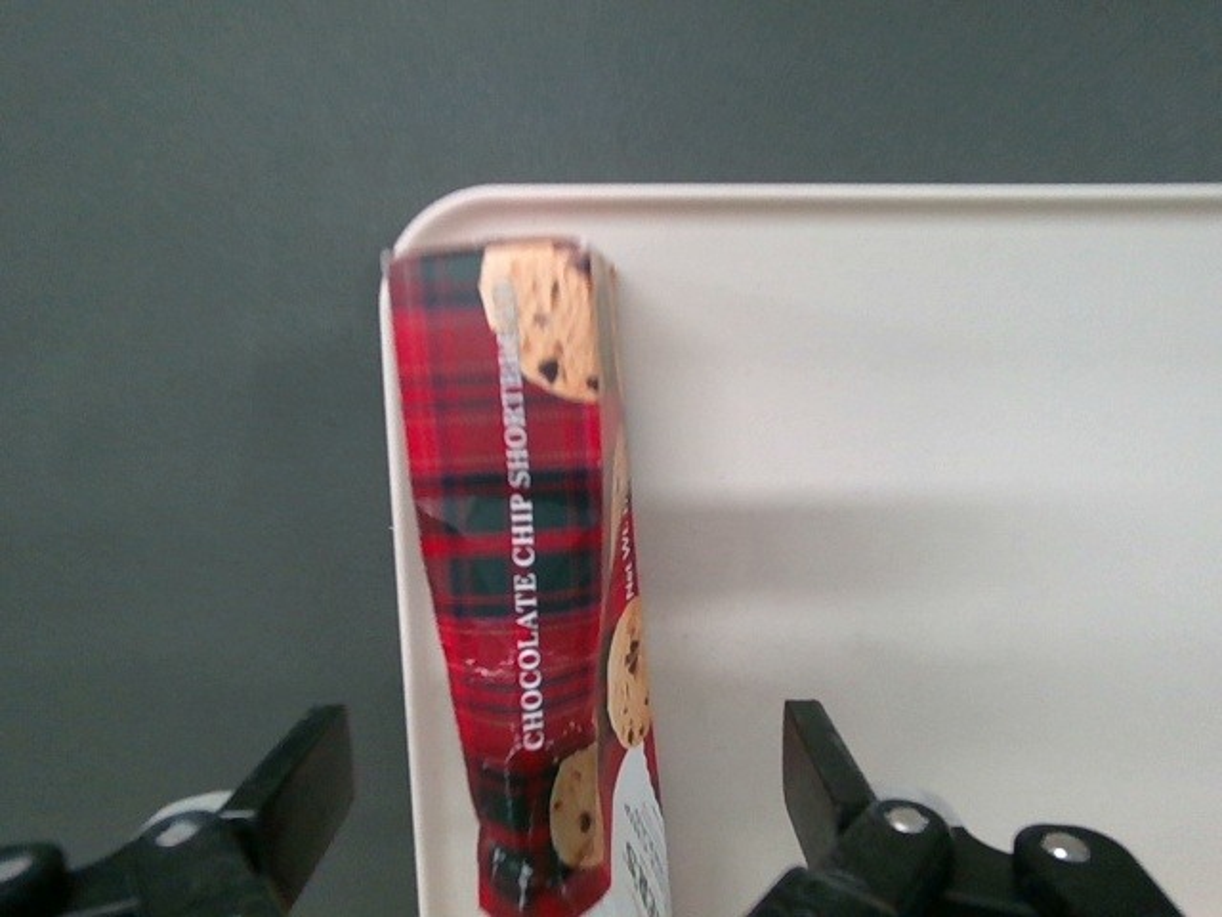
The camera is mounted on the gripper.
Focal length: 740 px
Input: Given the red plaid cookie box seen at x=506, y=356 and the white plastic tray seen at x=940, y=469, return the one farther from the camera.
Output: the white plastic tray
